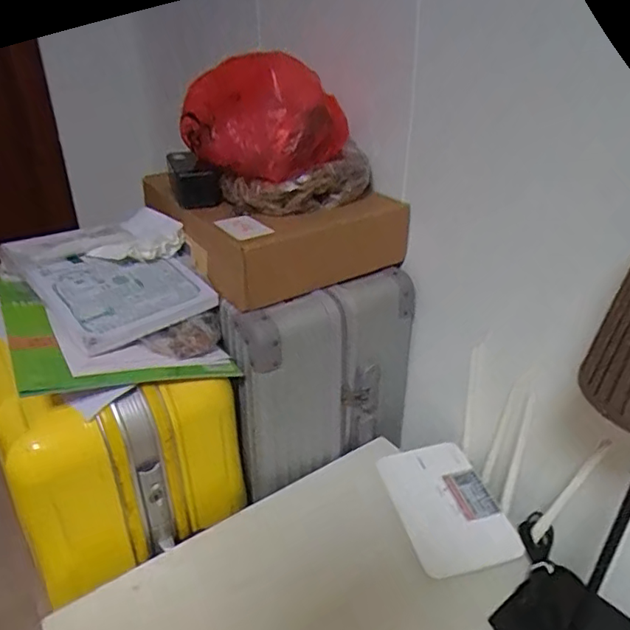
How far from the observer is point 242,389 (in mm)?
676

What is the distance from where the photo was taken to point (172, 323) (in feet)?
2.165

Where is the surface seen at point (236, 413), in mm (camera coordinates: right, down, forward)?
(-98, 123, 686)

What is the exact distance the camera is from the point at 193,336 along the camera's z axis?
0.668 metres

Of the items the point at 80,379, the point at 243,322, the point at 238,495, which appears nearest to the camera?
the point at 80,379

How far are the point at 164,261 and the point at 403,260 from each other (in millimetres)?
329

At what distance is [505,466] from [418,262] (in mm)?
294

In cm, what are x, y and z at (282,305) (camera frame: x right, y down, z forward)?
(-4.0, -1.2, 67.5)

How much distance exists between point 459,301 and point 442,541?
1.056 ft

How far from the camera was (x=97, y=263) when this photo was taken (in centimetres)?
69.4

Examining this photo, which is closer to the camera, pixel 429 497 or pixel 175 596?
pixel 175 596

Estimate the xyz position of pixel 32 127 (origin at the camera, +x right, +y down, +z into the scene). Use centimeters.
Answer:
(-23.9, -15.8, 46.5)

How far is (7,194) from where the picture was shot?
688 millimetres

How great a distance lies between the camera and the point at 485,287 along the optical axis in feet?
2.562

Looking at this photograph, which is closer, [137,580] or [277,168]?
[137,580]

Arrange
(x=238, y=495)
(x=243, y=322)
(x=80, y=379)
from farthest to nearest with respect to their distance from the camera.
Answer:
(x=238, y=495) > (x=243, y=322) > (x=80, y=379)

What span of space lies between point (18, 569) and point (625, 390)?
121.2 centimetres

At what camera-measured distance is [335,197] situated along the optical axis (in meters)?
0.727

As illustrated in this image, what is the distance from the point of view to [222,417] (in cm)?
67.3

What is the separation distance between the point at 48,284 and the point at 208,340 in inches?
7.77

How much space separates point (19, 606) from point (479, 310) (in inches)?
43.81

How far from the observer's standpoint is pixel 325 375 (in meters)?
0.719

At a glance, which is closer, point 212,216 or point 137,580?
point 137,580
